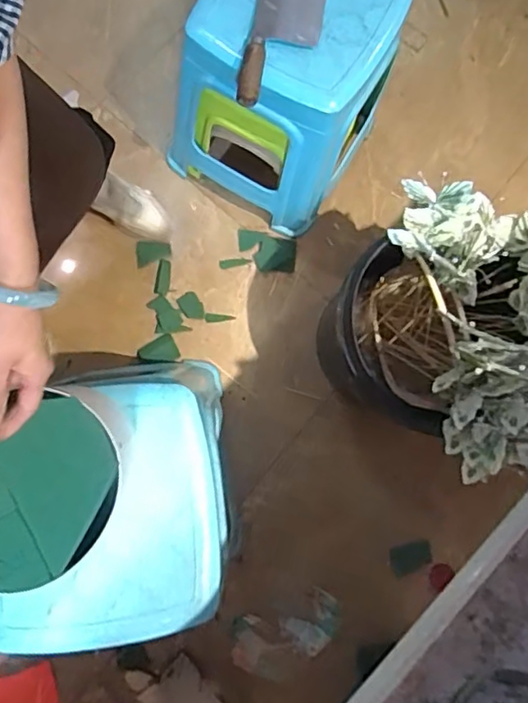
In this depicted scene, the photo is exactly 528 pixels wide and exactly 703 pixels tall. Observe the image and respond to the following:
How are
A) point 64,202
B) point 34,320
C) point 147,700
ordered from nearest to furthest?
point 34,320
point 64,202
point 147,700

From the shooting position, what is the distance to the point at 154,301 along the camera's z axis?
3.747 ft

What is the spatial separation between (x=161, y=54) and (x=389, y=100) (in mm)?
525

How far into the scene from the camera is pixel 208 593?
70.0 centimetres

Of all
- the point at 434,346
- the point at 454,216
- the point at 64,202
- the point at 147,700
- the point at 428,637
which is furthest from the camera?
the point at 147,700

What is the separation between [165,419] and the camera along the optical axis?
2.325 feet

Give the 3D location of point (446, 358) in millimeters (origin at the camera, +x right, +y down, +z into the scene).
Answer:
(268, -4, 906)

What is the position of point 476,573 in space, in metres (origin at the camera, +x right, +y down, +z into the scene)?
(0.185, 0.186, 0.581)

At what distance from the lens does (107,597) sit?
69.7 centimetres

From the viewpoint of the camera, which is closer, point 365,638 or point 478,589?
point 478,589

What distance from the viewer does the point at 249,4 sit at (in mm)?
754

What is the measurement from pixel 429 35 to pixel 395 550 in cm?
106.7

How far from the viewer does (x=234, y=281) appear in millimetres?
1162

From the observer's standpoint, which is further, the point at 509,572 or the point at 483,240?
the point at 483,240

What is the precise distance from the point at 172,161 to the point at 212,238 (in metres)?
0.19

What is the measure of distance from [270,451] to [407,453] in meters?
0.25

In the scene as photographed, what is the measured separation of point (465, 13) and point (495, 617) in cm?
122.8

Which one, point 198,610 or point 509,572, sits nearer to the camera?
point 509,572

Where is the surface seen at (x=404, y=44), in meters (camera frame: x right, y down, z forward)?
(0.318, -0.704, 1.222)

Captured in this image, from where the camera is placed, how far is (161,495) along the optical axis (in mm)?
711

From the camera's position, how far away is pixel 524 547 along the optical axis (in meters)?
0.58

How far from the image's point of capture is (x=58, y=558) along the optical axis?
1.687ft

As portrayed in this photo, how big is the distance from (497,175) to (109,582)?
1090 millimetres
